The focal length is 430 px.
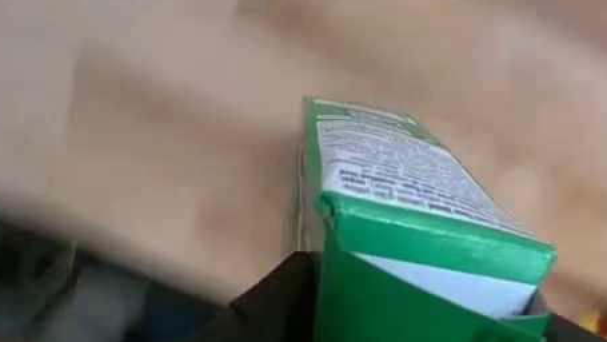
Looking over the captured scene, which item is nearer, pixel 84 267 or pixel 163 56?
pixel 163 56

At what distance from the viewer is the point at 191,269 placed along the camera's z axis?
0.764ft

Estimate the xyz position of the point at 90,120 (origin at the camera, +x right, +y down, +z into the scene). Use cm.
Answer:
(-9.7, -2.2, 20.3)

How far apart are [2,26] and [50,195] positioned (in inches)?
3.16

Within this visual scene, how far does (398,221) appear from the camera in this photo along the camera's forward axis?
0.213 feet

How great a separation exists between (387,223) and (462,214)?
16mm

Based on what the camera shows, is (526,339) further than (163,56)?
No

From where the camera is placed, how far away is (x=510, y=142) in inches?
7.16

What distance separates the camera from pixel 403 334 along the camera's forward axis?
0.062 m

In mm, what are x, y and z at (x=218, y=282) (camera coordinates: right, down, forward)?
(-46, 61, 235)

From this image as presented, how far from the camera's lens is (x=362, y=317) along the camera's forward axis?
0.065m

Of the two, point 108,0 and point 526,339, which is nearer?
point 526,339

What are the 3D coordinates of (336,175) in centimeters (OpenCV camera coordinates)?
(0.6, 0.1, 7.9)

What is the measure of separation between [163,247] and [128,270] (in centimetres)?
2.7

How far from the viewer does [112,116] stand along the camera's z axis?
0.661 feet

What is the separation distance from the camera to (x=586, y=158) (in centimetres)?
18.0

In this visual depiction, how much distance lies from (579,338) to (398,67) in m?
0.134

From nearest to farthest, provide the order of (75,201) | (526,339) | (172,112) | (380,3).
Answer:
(526,339), (380,3), (172,112), (75,201)

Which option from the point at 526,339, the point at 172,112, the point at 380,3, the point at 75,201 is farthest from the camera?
the point at 75,201

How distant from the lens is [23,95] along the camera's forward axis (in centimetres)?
20.2

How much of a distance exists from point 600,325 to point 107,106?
0.267 meters

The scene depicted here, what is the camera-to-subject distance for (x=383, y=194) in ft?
0.242

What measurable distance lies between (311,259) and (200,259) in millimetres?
146
